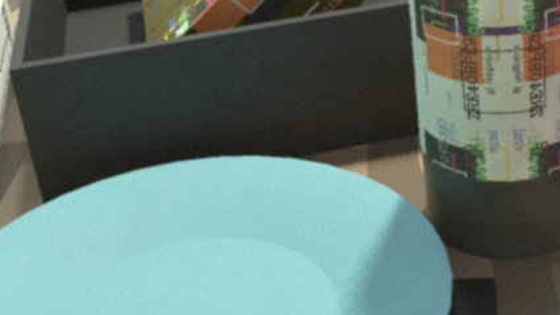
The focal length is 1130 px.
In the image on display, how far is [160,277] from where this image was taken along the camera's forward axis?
1.656 feet

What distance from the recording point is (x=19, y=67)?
54.5 centimetres

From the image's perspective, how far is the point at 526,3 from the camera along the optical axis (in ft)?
1.403

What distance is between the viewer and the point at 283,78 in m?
0.566

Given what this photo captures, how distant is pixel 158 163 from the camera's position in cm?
57.9

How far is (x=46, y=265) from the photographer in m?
0.514
